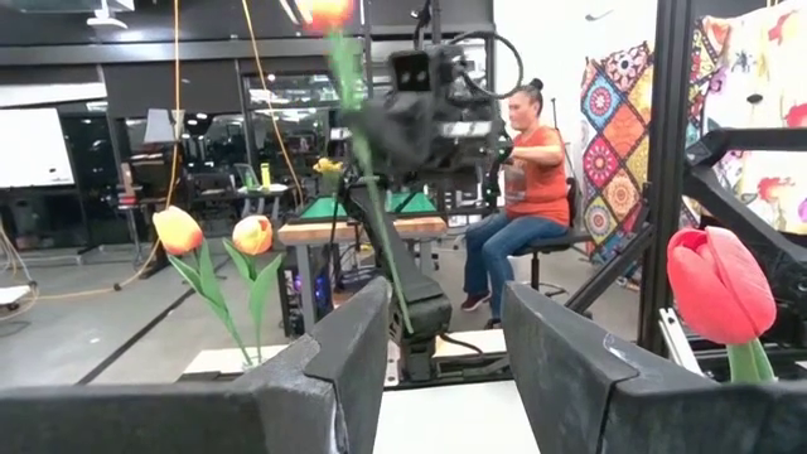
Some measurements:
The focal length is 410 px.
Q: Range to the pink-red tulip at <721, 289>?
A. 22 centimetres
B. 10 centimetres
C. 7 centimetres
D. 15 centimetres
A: D
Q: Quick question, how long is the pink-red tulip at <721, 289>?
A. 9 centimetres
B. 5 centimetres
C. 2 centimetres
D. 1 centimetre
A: B
